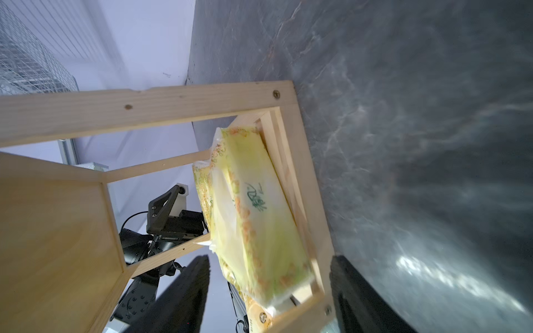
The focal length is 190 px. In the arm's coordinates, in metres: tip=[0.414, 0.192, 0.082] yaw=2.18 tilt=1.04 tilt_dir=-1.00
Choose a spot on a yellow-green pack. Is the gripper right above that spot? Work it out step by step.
Yellow-green pack: pixel (253, 207)
Going straight down, the gripper lands at: (357, 220)
Gap right in the picture ≈ -0.049 m
Gap up in the picture ≈ -0.001 m
Picture right, in the arm's axes = (cos(yaw), sin(yaw)) = (cos(2.18), sin(2.18)) = (-0.572, 0.820)
Picture up, in the arm's axes = (-sin(yaw), cos(yaw)) = (-0.820, -0.572)
Move = gap right × picture right + gap up × picture up = -0.049 × (-0.572, 0.820) + (-0.001) × (-0.820, -0.572) = (0.029, -0.040) m
Goal = tip + move = (0.414, 0.192) + (0.029, -0.040) = (0.443, 0.152) m
Distance to move = √(0.029² + (-0.040)²) = 0.049 m
Lined up (within 0.02 m)? 0.049 ≥ 0.02, so no
